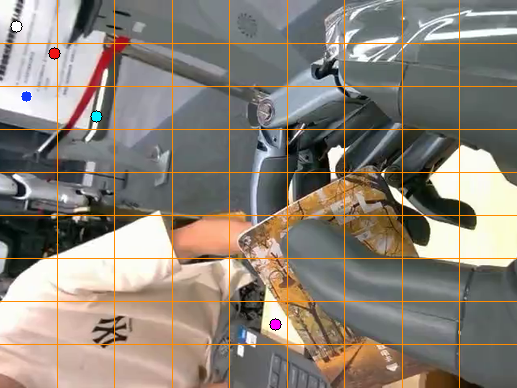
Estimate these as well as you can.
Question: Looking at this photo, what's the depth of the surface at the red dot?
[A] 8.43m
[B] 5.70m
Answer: B

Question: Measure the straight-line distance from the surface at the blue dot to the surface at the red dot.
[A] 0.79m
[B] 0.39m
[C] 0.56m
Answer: A

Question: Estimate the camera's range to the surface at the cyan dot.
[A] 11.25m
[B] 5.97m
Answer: B

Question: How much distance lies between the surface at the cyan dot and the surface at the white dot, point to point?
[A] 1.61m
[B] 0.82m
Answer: A

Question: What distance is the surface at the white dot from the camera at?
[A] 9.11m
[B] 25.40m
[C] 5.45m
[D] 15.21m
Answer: C

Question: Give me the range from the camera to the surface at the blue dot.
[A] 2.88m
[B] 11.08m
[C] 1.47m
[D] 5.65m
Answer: D

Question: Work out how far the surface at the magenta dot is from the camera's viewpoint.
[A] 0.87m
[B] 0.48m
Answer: B

